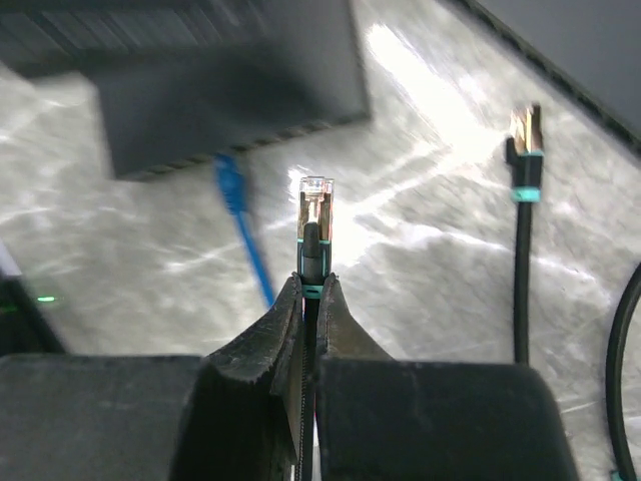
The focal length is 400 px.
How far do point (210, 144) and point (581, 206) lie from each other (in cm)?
18.8

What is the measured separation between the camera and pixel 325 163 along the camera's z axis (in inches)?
8.62

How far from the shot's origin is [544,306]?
0.627 feet

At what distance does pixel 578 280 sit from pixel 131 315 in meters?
0.27

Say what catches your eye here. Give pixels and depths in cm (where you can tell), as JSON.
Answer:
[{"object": "blue cable", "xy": [241, 225]}, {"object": "black switch", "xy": [221, 95], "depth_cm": 20.7}, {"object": "teal-banded plug", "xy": [526, 135], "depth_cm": 17.8}]

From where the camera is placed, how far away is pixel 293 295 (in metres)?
0.12

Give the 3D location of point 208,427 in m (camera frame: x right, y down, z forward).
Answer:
(-0.011, 0.018, 0.037)

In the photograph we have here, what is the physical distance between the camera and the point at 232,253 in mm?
244

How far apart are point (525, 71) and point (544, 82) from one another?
1.0cm

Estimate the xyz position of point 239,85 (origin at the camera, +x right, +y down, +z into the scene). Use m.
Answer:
(-0.045, -0.079, 0.203)

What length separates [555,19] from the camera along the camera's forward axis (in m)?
0.16

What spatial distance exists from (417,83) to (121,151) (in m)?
0.17

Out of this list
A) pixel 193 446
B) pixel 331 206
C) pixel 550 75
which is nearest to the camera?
pixel 193 446

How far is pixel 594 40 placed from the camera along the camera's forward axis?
15.3cm

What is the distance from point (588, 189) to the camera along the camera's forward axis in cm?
18.0

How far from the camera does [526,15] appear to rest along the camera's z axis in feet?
0.52

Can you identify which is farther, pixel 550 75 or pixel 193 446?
pixel 550 75

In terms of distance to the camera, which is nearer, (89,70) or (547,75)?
(89,70)
